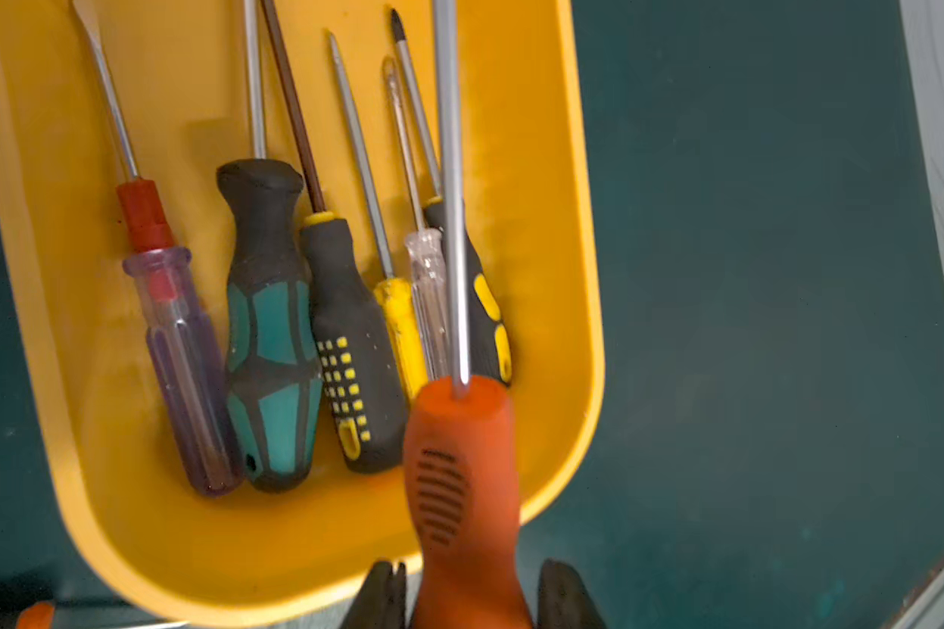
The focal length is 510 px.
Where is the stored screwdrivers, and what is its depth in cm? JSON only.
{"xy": [272, 337], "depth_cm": 16.9}
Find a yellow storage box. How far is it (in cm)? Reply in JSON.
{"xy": [226, 575], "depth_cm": 14.7}
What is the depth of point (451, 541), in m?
0.069
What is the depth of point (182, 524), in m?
0.157
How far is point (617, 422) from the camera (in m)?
0.273
